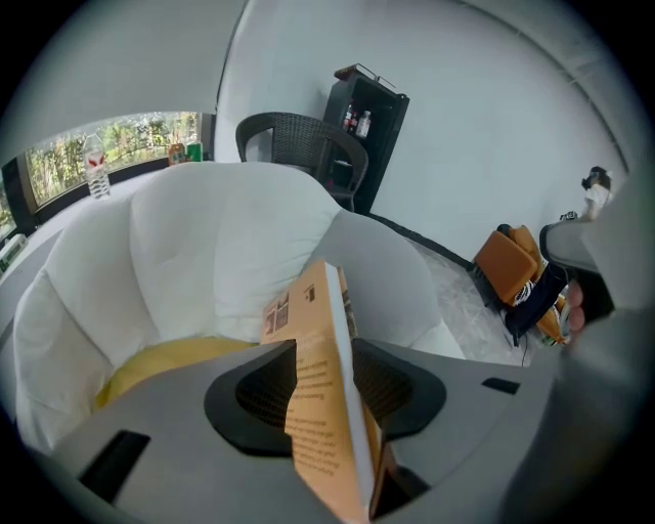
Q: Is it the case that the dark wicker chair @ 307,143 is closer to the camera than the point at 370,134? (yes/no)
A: yes
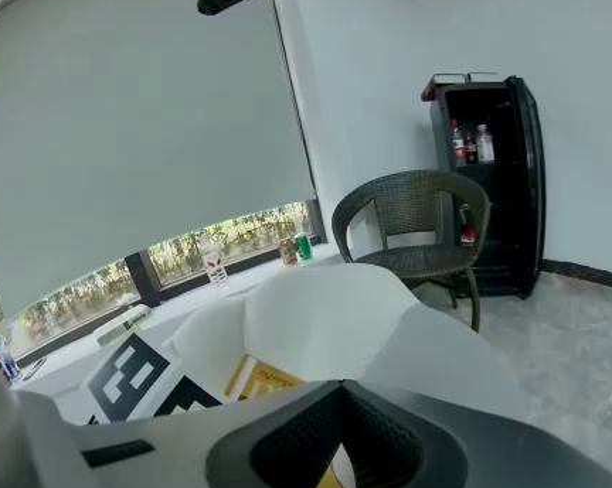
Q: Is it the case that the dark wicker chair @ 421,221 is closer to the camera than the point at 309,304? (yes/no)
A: no
